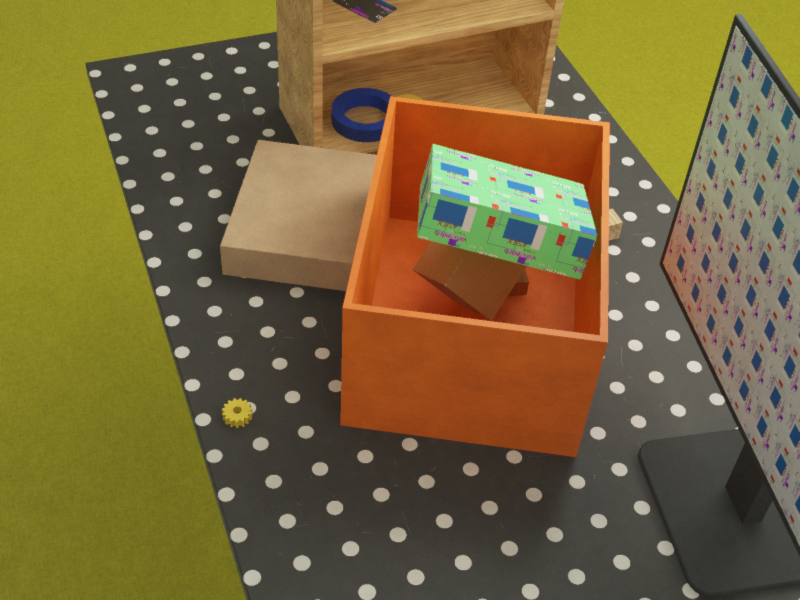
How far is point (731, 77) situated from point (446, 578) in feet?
2.121

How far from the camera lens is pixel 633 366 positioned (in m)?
1.546

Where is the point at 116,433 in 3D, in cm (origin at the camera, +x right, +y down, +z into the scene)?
(-59.1, 27.8, 238.7)

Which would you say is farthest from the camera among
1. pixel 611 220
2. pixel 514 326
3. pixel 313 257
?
pixel 611 220

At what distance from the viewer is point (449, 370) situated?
1349 mm

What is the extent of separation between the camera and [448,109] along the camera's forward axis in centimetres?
155.9

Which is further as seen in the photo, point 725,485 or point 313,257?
point 313,257

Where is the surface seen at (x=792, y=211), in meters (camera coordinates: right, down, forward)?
(0.397, -0.090, 1.158)

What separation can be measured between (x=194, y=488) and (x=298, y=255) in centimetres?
89.3

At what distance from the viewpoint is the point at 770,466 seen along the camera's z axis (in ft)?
4.142

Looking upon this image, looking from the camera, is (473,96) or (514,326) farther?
(473,96)

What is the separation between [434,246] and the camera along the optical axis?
5.047 ft

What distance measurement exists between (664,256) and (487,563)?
1.533 feet

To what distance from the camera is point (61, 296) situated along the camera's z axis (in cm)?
264.3

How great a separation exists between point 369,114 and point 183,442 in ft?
2.897

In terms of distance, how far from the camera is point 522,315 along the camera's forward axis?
1.596 m

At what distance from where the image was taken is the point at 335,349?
1540 millimetres
